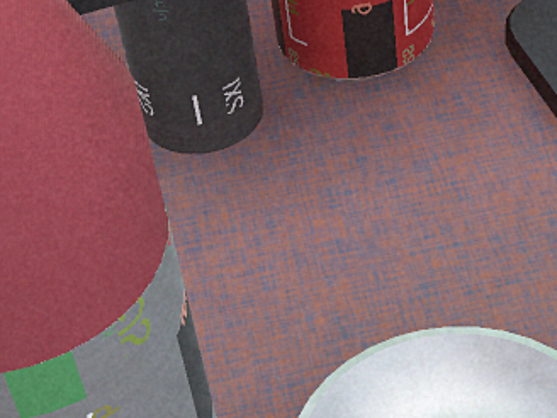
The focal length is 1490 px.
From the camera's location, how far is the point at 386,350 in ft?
1.568

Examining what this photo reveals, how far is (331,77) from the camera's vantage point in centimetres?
60.5

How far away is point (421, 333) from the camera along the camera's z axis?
48.0 centimetres

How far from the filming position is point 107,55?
1.044 feet

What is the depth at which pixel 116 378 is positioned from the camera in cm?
33.5
